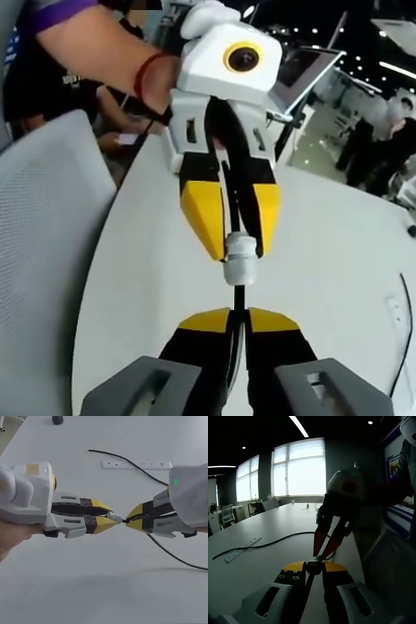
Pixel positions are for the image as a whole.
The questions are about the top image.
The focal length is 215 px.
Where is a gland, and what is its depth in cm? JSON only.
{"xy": [240, 261], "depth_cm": 11.7}
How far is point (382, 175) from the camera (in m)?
2.331
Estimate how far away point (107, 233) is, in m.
0.287
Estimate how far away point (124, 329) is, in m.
0.202
